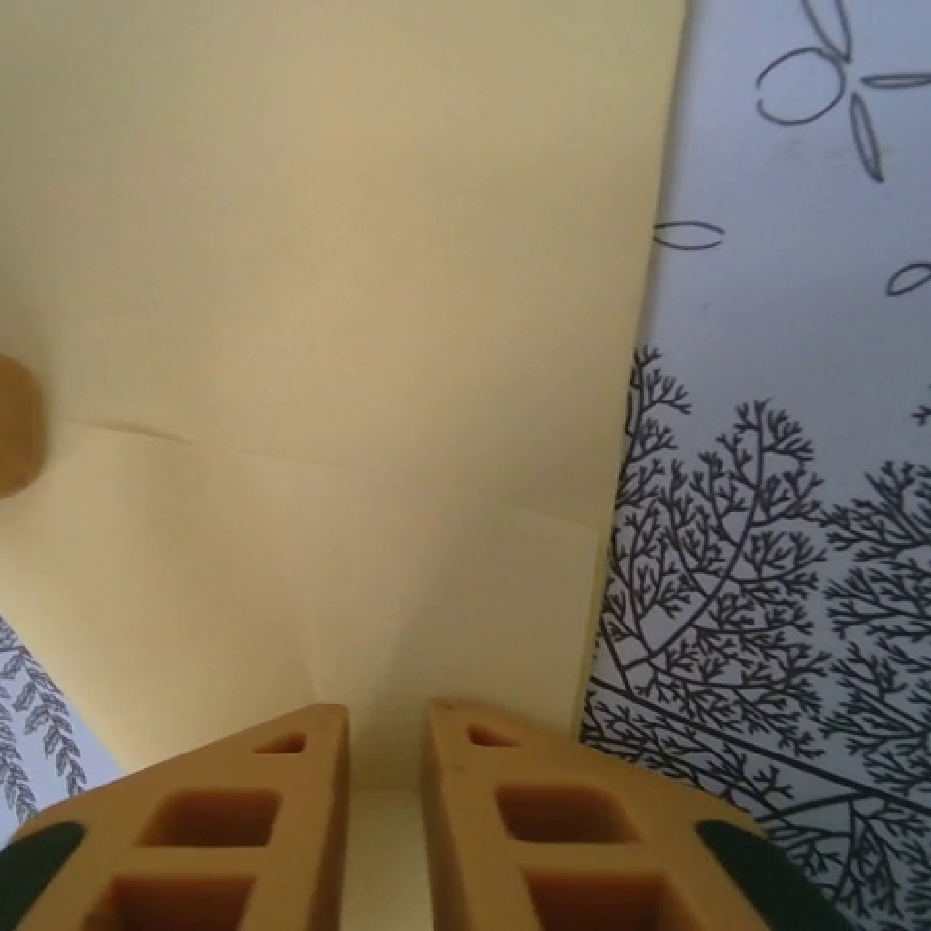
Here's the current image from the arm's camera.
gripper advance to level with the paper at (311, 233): 2.9 cm.
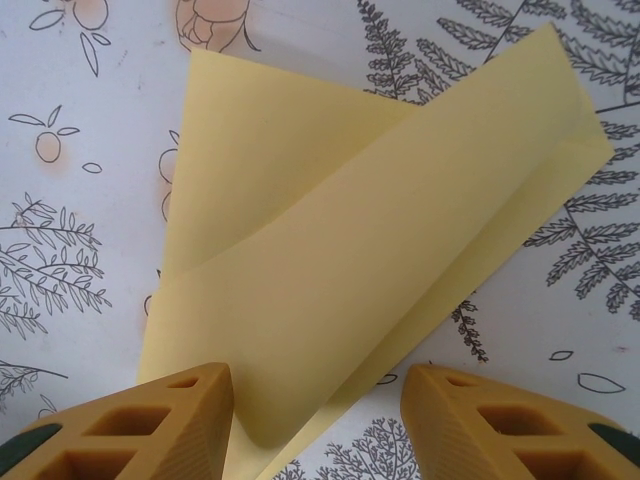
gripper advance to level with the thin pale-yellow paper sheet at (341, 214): 0.6 cm.
